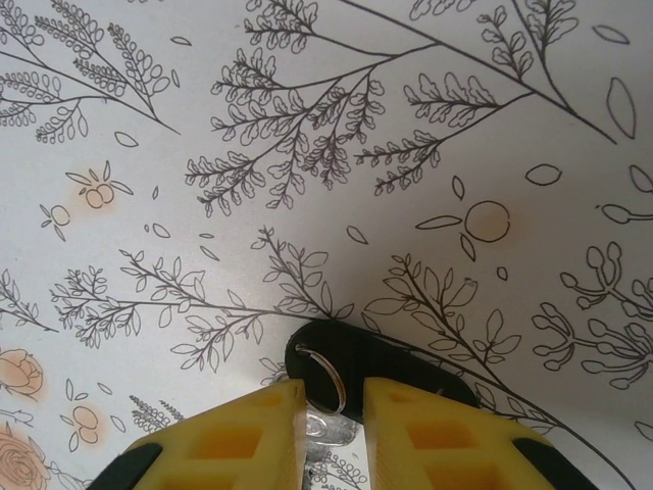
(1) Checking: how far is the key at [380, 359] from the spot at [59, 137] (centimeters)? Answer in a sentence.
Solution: distance from the key at [380, 359] to the spot at [59, 137] is roughly 9.8 centimeters
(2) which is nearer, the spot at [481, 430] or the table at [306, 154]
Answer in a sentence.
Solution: Looking at the spot at [481, 430] and the table at [306, 154], the camera sits closer to the spot at [481, 430].
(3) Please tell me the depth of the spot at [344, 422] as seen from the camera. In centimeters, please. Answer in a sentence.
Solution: The image puts the spot at [344, 422] at a depth of 10.2 centimeters.
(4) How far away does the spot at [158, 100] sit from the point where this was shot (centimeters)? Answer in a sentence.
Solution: The spot at [158, 100] has a depth from the camera of 9.3 centimeters.
